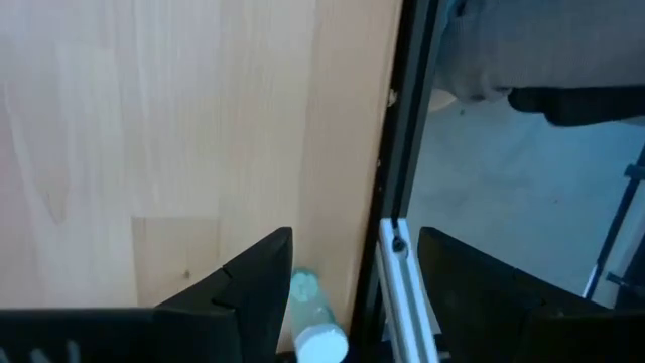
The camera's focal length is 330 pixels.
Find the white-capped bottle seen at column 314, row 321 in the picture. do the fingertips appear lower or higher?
higher

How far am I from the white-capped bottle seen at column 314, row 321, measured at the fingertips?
3.3 in

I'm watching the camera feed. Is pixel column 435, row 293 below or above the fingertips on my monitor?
below

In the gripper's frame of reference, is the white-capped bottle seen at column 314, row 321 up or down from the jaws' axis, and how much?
down: 2.8 in

